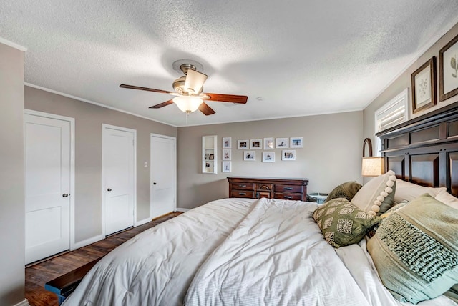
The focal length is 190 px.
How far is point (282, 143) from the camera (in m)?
4.262
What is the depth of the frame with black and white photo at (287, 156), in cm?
419.9
